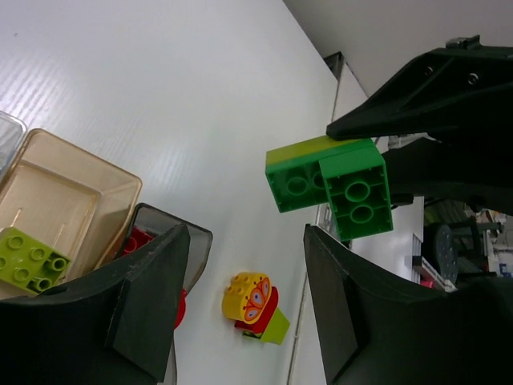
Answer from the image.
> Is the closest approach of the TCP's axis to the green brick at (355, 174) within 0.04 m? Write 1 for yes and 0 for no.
0
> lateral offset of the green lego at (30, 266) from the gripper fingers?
15.5 cm left
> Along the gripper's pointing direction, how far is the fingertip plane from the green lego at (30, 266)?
around 2.1 cm
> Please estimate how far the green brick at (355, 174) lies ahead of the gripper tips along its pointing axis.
around 3.3 cm
